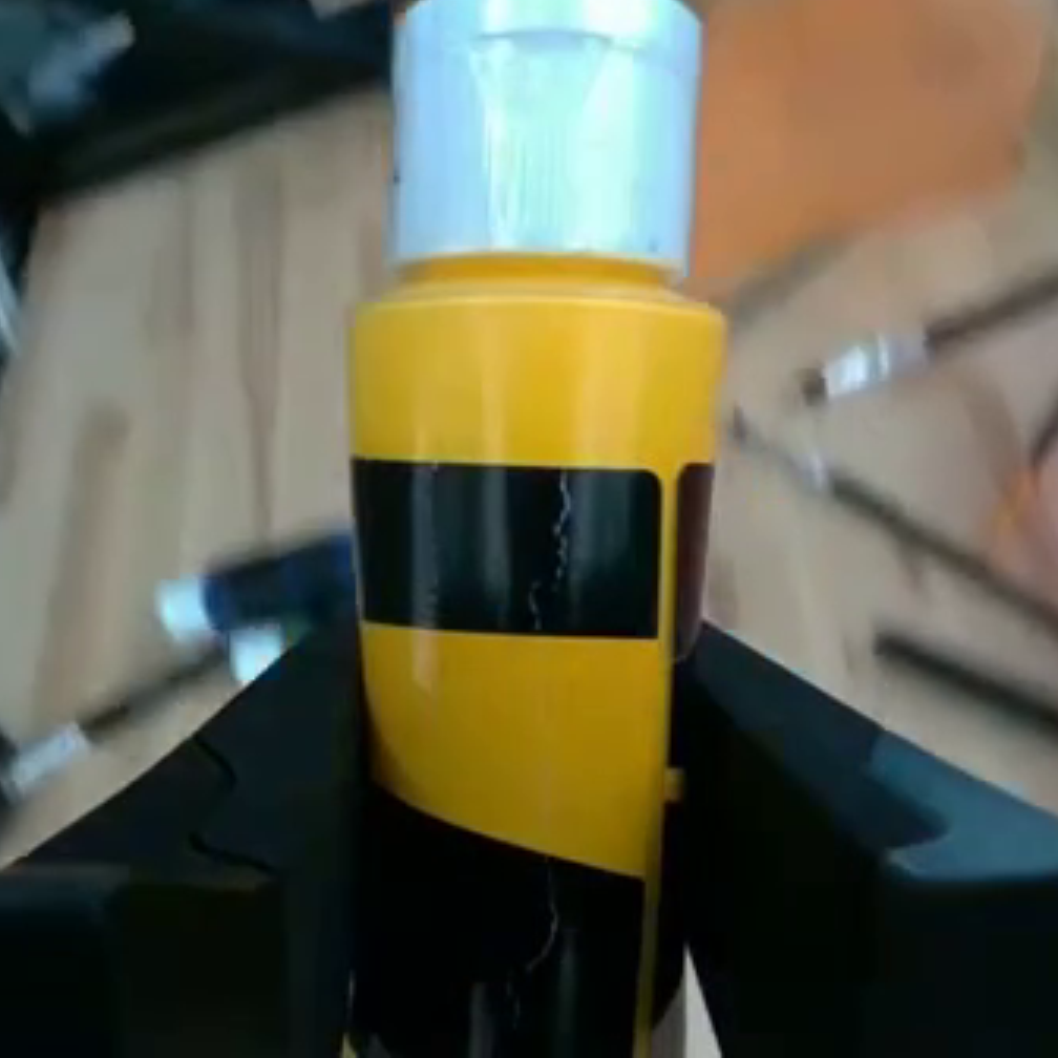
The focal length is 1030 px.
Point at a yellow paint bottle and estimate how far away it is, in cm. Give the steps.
Location: (533, 351)
Opposite edges: (357, 514), (703, 514)
Apparent span = 703 − 357 = 346 px
Real span ≈ 2.8 cm
Depth = focal length × real span / apparent span = 1030 × 2.8 / 346 = 8.3 cm
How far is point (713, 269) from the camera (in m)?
0.454
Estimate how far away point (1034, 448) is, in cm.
36.6
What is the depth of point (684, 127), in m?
0.085
